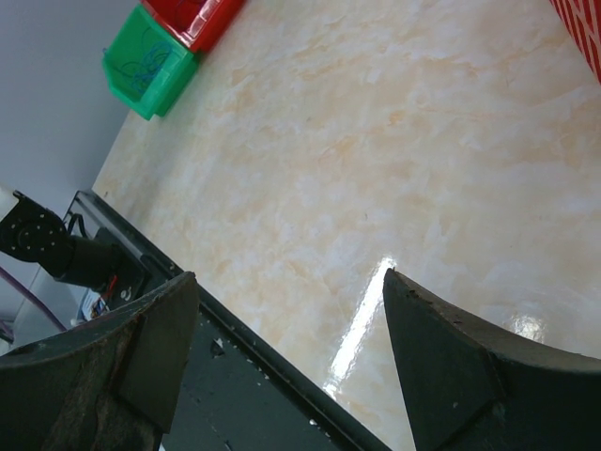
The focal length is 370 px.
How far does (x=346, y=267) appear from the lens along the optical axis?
276 mm

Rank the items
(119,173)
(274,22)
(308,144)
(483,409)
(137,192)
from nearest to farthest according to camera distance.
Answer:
(483,409)
(308,144)
(274,22)
(137,192)
(119,173)

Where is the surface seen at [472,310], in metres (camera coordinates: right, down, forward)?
(0.100, 0.047, 0.212)

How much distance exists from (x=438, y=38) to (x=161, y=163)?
39.9 centimetres

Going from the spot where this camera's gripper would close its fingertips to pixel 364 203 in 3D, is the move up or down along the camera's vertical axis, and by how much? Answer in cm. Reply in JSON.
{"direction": "up", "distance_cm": 4.0}

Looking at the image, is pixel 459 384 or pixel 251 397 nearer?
pixel 459 384

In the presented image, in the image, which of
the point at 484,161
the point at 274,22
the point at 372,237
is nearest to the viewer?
the point at 484,161

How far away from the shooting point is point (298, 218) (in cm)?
32.4

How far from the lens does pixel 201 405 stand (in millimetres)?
317

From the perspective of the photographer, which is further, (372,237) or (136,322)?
(372,237)

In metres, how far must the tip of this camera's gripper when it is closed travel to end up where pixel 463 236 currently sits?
0.13

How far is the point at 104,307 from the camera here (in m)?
0.48

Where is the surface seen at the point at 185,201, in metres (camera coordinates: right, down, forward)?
(-0.143, -0.034, 0.456)

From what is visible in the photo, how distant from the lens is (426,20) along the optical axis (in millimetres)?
302

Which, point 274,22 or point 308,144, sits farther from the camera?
point 274,22

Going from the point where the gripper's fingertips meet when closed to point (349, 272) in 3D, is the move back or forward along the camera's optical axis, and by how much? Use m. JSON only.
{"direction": "forward", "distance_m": 0.123}

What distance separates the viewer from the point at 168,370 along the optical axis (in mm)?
111

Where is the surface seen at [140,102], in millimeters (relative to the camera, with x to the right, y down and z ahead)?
(-241, -190, 551)

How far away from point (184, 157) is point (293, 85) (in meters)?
0.19

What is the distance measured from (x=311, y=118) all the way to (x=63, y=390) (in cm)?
32.6

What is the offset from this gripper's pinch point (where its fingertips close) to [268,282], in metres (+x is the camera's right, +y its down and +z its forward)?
(-0.025, 0.027, 0.173)

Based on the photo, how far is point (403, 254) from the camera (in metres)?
0.25

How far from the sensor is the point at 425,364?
101mm

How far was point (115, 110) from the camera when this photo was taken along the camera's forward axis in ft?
2.39

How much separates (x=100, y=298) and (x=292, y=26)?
431 mm

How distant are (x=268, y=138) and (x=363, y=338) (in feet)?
0.76

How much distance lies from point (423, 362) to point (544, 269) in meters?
0.14
